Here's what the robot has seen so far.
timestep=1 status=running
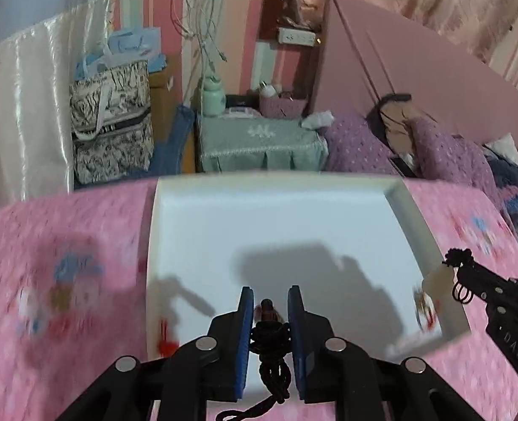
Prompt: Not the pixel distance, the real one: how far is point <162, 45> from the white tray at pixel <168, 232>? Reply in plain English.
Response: My estimate is 90.8 cm.

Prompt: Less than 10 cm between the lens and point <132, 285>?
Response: Nope.

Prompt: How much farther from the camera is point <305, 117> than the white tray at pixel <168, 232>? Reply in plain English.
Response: Around 77.9 cm deeper.

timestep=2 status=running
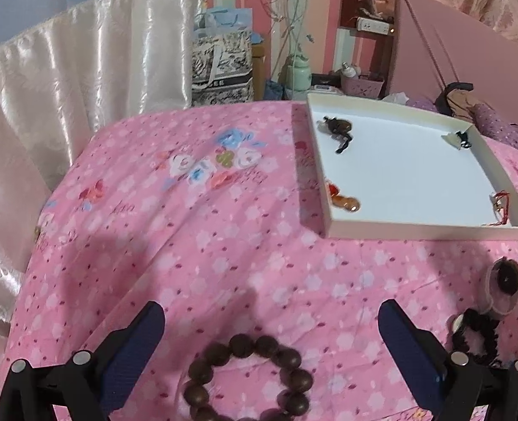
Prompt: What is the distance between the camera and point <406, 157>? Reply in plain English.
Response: It's roughly 33.1 cm from the lens.

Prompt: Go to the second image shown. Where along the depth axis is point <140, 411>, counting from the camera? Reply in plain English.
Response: It's about 14.8 cm away.

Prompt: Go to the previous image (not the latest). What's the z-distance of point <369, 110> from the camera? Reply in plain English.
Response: It's about 104.2 cm away.

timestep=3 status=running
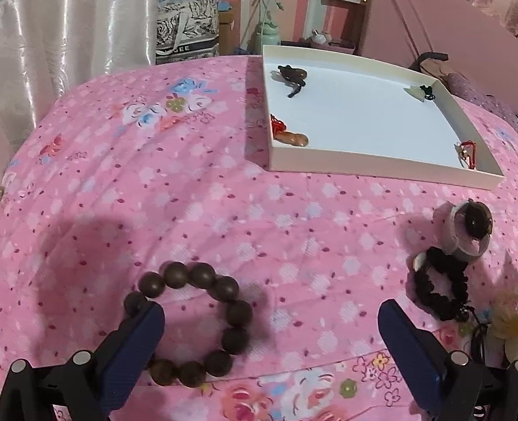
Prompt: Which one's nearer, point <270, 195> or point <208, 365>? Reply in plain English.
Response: Point <208, 365>, I think.

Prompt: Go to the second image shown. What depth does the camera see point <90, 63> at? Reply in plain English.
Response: Maybe 33.8 cm.

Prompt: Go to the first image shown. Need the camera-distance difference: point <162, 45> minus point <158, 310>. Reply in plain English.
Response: 60.4 cm, approximately.

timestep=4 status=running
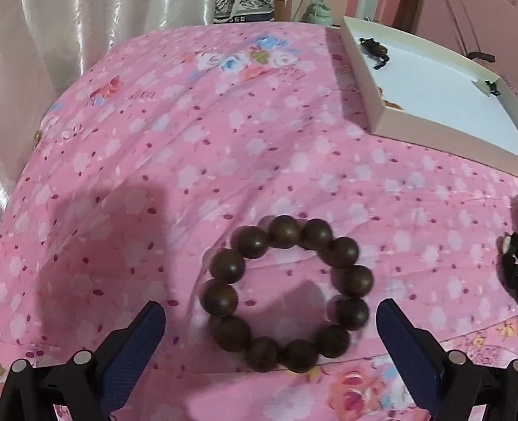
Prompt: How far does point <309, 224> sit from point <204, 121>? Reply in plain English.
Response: Best guess: 11.5 cm.

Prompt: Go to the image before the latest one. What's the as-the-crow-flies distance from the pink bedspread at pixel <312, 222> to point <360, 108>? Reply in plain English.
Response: roughly 20.5 cm

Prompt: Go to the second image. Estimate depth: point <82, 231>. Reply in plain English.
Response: The camera is 25.3 cm from point <82, 231>.

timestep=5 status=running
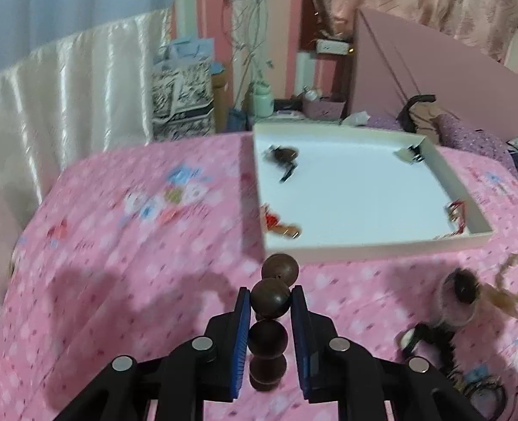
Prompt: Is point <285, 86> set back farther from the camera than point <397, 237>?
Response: Yep.

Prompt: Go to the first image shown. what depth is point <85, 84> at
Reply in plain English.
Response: Close to 49.6 cm.

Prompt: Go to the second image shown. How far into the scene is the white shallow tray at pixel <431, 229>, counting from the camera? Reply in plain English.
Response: Estimated at 22.8 cm.

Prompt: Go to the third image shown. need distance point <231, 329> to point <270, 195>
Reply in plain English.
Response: roughly 12.3 cm

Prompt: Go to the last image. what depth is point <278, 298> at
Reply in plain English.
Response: It's roughly 10.8 cm from the lens.

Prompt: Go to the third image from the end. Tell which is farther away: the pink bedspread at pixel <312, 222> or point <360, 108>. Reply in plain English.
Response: Point <360, 108>, by depth.

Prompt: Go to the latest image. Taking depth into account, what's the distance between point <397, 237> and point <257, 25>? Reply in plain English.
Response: Close to 107.6 cm.

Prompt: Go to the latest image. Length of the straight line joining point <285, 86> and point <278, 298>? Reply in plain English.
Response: roughly 123.7 cm

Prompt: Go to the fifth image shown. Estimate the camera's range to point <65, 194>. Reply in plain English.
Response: Estimated at 33.6 cm.

